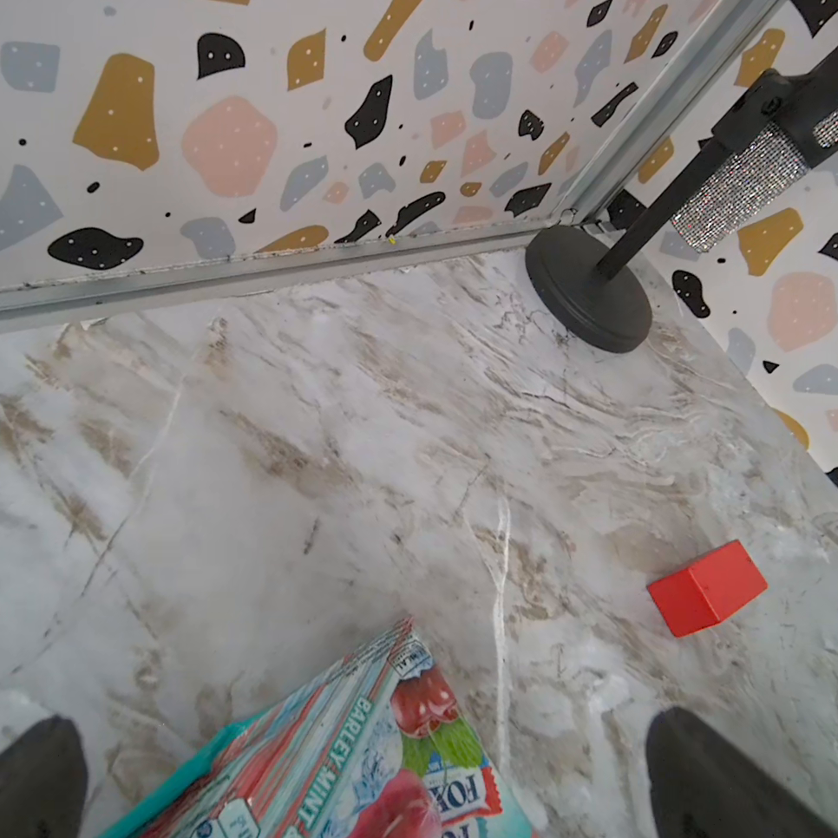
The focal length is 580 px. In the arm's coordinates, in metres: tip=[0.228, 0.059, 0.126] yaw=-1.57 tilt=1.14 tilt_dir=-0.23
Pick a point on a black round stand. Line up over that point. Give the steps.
Black round stand: pixel (602, 309)
Going straight down, the gripper lands at: (208, 794)
Offset right in the picture ≈ 0.238 m
Offset up in the picture ≈ 0.286 m
Picture right, in the arm's axes = (cos(yaw), sin(yaw)) = (cos(-1.57), sin(-1.57)) = (0.001, -1.000)
Picture up, in the arm's axes = (-sin(yaw), cos(yaw)) = (1.000, 0.001)
Move = offset right × picture right + offset up × picture up = 0.238 × (0.001, -1.000) + 0.286 × (1.000, 0.001) = (0.286, -0.238) m
Target = tip + move = (0.228, 0.059) + (0.286, -0.238) = (0.514, -0.179) m
Length of the move = √(0.286² + (-0.238)²) = 0.372 m
Lined up already (within 0.02 m)? 0.372 ≥ 0.02, so no
